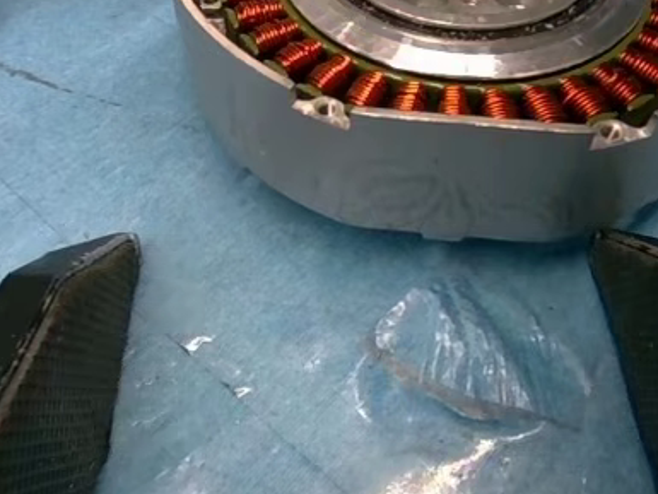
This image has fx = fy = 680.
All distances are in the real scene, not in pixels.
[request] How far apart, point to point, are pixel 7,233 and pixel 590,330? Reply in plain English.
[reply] Between pixel 7,233 and pixel 590,330, the distance is 3.7 inches.
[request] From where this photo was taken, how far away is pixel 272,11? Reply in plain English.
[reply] The z-distance from the camera to pixel 272,11 is 4.1 inches.
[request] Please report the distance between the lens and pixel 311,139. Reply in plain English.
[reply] From the viewpoint of this photo, pixel 311,139 is 3.5 inches away.
